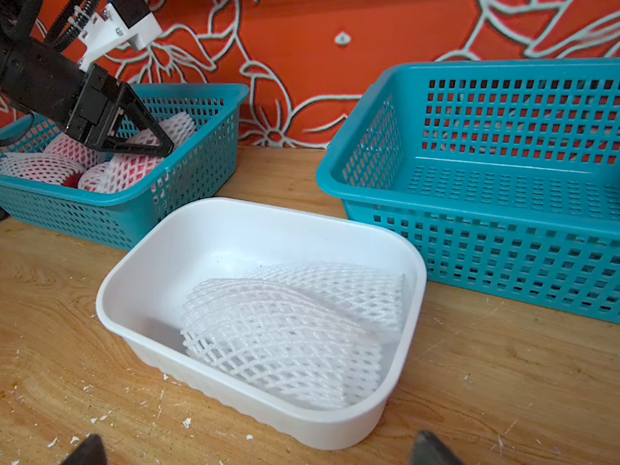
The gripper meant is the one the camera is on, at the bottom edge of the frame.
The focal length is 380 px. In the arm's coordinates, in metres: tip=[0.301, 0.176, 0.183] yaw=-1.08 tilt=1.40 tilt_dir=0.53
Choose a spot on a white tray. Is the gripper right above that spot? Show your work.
White tray: pixel (218, 237)
Spot straight below the gripper: below the image
Offset right in the image: about -0.076 m
Offset up in the image: about 0.287 m
Image right, in the arm's axes = (cos(yaw), sin(yaw)) = (cos(-1.08), sin(-1.08)) = (0.471, -0.882)
Image up, in the arm's axes = (-sin(yaw), cos(yaw)) = (0.882, 0.471)
Move = offset right * image right + offset up * image up = -0.076 * (0.471, -0.882) + 0.287 * (0.882, 0.471) = (0.217, 0.202) m
Goal = tip + move = (0.301, 0.176) + (0.217, 0.202) = (0.518, 0.378) m
Length of the move = sqrt(0.217^2 + 0.202^2) = 0.296 m
Lined up (within 0.02 m)? 0.296 >= 0.02, so no
